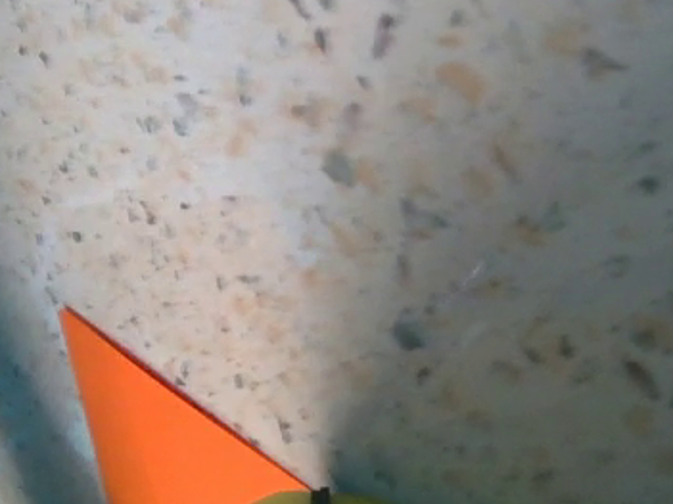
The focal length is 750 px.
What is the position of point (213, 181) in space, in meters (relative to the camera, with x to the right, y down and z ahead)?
(-0.015, -0.008, 0.090)

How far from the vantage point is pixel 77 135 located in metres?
0.115

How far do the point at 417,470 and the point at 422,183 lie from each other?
3.2cm

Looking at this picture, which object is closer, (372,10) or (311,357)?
(372,10)

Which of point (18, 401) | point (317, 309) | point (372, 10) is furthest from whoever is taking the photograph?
point (18, 401)

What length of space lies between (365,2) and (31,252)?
11.2 cm

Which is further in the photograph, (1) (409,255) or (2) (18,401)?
(2) (18,401)

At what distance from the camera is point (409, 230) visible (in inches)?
2.67

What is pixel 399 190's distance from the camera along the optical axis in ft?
0.220

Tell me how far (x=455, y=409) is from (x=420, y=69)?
0.032m

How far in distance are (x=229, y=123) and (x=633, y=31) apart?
47mm

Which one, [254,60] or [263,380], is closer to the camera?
[254,60]

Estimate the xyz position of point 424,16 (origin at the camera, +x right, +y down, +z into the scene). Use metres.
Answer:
(0.007, -0.018, 0.058)

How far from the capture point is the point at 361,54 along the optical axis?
0.065m

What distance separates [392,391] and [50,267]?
9.4cm

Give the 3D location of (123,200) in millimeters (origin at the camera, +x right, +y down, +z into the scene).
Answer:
(-32, -8, 111)

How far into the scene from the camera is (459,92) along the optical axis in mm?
59

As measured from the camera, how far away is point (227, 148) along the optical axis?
0.085 meters

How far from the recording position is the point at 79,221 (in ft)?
0.416

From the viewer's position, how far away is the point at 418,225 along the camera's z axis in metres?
0.067

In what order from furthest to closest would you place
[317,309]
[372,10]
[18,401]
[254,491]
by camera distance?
1. [18,401]
2. [254,491]
3. [317,309]
4. [372,10]

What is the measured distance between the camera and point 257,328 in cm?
9.4
